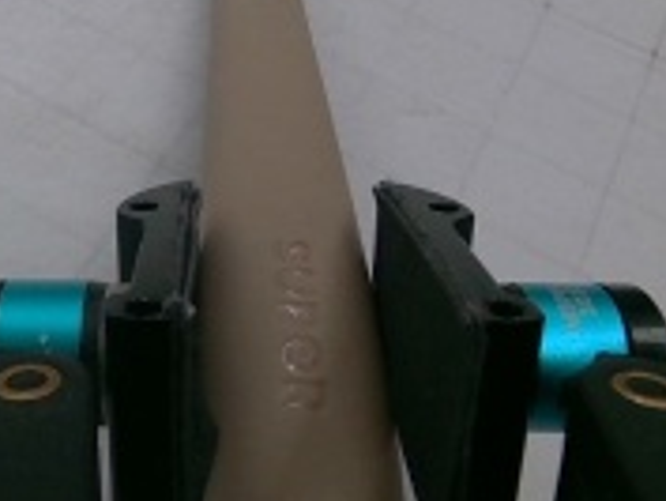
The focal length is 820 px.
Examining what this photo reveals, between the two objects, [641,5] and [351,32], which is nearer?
[351,32]

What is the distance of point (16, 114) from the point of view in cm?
14.0

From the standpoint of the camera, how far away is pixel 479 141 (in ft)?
0.52

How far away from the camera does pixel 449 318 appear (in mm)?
76

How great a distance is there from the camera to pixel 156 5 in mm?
159

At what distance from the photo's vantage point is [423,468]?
0.08 m

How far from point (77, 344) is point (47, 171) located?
71mm

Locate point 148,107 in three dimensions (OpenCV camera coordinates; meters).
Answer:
(-0.034, -0.026, 0.147)

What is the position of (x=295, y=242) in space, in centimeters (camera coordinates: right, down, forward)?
(-0.5, -0.1, 9.4)

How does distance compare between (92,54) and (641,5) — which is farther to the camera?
(641,5)

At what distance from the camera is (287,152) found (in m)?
0.10

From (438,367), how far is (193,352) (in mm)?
23

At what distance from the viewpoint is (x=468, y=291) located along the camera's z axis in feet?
0.25

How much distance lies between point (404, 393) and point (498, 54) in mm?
104

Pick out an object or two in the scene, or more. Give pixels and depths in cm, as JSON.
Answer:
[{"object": "beige handle", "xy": [287, 329], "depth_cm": 8.7}]

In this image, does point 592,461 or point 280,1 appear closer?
point 592,461

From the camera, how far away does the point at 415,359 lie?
8.5 cm

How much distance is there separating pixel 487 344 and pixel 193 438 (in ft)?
0.09
